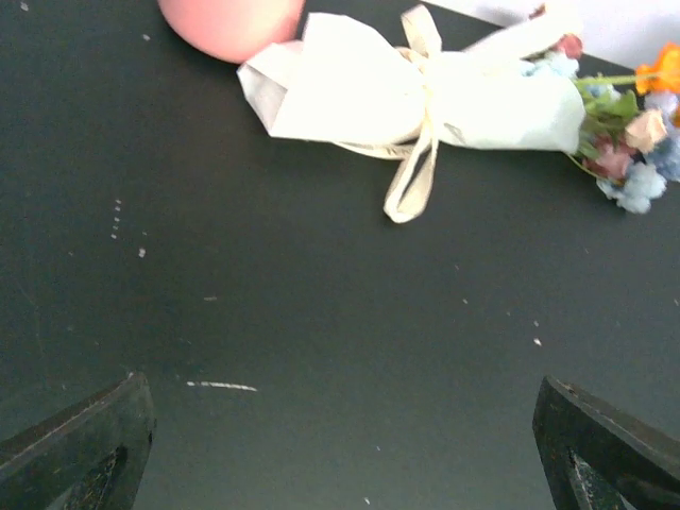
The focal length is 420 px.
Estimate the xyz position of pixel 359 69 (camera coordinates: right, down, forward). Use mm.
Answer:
(15, -151, 331)

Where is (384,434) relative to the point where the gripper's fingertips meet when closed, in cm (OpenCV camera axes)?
(2.8, 8.5, 18.3)

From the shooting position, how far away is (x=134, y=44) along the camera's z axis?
1.116ft

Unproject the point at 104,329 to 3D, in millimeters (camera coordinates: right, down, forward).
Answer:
(-139, 42, 241)

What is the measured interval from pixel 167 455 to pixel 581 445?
0.718ft

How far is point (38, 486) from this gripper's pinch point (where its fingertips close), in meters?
0.057

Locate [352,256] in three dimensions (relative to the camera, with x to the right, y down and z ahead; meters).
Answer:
(0.009, -0.001, 0.331)

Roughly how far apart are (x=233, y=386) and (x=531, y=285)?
0.961 ft

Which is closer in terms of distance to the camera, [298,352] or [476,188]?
[298,352]

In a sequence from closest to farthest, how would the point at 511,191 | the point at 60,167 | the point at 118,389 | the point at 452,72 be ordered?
1. the point at 118,389
2. the point at 60,167
3. the point at 452,72
4. the point at 511,191

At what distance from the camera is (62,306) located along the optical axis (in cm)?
23.8

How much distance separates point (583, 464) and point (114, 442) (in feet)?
0.297

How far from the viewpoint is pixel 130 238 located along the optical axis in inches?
10.63

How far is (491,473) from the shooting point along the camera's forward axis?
29.7 centimetres

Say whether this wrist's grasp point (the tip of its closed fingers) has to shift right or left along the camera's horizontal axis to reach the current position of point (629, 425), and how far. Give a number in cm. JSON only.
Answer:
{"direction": "right", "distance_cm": 4.7}

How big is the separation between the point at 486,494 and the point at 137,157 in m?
0.344

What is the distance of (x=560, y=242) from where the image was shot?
445mm

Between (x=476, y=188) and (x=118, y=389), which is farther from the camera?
(x=476, y=188)

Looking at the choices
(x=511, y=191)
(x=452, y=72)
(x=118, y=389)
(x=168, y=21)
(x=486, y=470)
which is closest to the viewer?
(x=118, y=389)

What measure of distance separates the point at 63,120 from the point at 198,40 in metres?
0.127

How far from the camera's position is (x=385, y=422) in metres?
0.283

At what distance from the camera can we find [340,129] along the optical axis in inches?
13.43

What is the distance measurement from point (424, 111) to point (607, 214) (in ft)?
0.994

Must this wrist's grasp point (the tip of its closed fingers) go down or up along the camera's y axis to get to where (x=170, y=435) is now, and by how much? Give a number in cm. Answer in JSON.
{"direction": "down", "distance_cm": 6.6}

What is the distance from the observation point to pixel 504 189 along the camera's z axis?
1.470 ft

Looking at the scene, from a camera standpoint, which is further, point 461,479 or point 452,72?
point 452,72

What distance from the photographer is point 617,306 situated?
0.436 metres
